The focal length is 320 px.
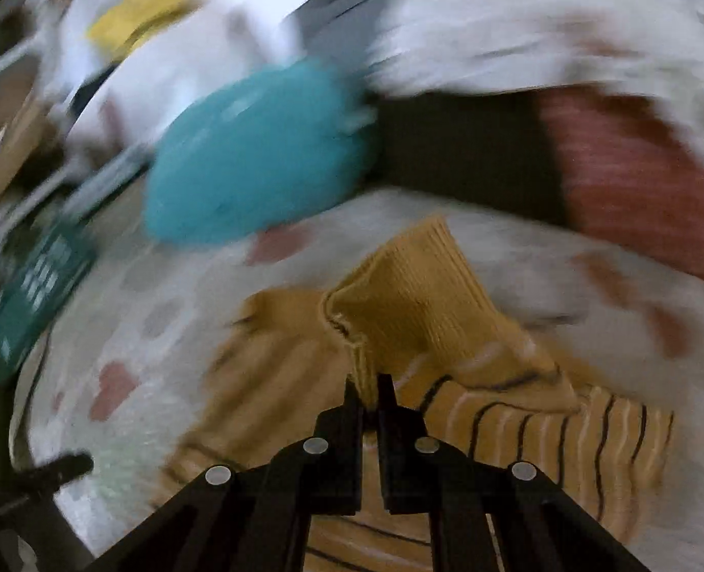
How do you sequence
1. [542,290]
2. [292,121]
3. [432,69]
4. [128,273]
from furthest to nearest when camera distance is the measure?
[128,273], [292,121], [542,290], [432,69]

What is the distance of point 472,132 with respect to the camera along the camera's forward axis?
1.317 feet

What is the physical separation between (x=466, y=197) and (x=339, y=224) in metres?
0.208

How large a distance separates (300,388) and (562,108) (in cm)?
46.7

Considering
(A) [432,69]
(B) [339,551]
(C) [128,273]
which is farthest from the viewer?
(C) [128,273]

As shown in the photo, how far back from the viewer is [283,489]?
0.061 meters

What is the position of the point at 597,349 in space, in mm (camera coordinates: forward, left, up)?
(269, -276, -68)

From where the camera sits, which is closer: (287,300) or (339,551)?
(339,551)

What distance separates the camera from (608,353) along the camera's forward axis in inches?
10.31

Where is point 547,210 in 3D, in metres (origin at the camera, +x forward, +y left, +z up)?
(0.411, -0.302, 0.121)

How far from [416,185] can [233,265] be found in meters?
0.320

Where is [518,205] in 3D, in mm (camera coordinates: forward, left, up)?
(432, -259, 129)

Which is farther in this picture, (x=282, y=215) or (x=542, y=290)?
(x=282, y=215)

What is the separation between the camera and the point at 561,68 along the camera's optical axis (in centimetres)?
22.5

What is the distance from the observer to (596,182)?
13.22 inches

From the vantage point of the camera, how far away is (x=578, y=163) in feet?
1.107

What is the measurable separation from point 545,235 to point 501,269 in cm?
11.9

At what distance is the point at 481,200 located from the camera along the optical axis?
1.507 ft

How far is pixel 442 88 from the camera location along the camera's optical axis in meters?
0.296

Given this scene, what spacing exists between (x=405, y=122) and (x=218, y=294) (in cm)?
38.3

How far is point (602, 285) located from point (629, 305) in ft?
0.165

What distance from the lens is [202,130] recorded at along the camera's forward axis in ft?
1.324
